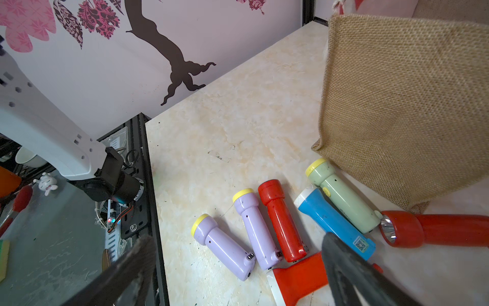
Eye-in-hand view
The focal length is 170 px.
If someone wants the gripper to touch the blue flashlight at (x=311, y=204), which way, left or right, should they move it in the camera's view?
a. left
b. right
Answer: b
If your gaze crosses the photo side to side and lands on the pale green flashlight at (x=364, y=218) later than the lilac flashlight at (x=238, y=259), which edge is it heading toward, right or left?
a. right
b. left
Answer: a
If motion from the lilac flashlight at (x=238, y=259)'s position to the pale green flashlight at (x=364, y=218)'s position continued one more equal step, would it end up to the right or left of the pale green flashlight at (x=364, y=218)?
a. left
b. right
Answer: b
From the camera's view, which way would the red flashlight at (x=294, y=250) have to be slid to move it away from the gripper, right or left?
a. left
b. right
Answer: b
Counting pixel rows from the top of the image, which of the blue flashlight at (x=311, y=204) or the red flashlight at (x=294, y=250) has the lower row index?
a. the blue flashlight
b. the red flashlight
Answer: a
